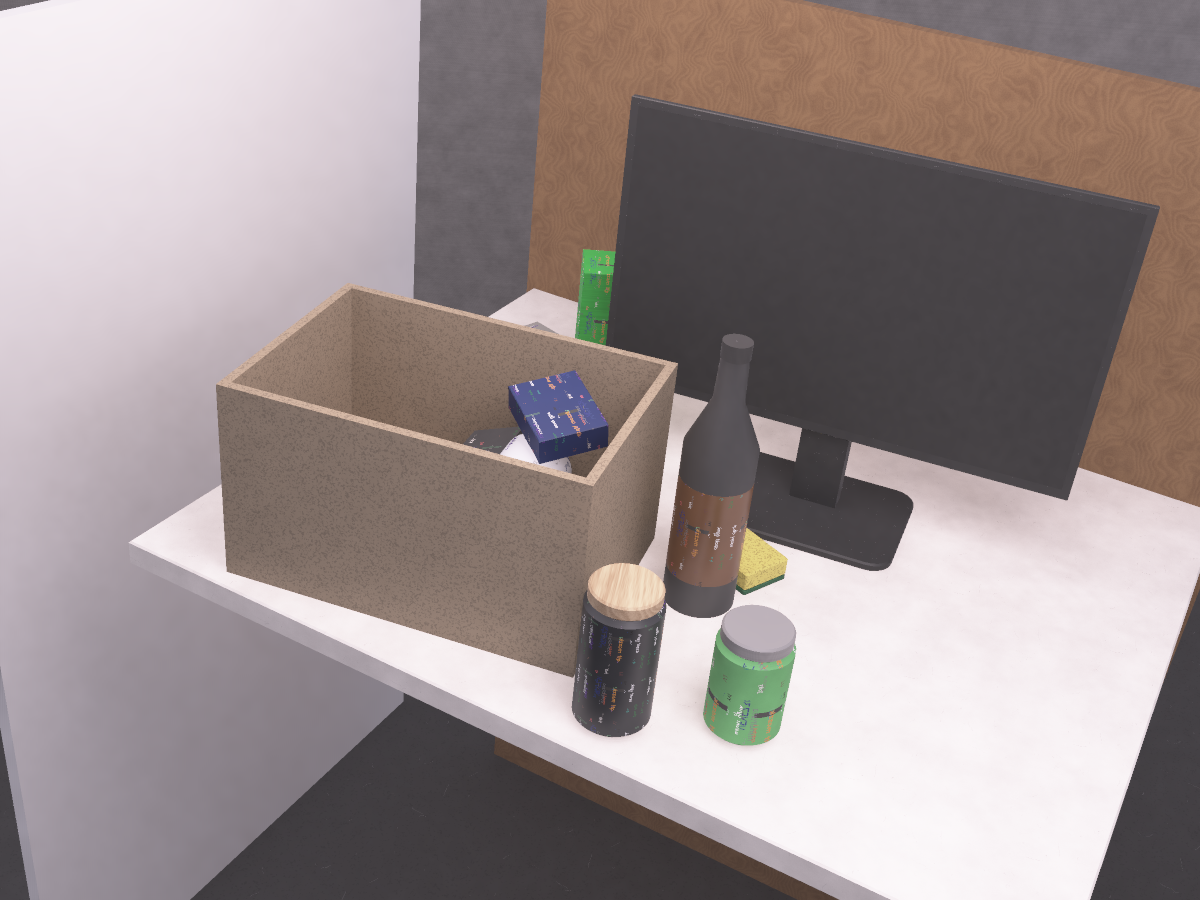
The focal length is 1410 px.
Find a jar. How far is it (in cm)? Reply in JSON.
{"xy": [750, 675], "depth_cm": 124.7}
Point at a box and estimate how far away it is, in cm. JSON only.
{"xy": [558, 416], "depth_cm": 140.2}
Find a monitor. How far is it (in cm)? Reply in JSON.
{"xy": [871, 309], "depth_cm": 149.5}
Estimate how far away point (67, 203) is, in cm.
155.4
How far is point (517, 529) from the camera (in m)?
1.29
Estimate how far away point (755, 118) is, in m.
1.81
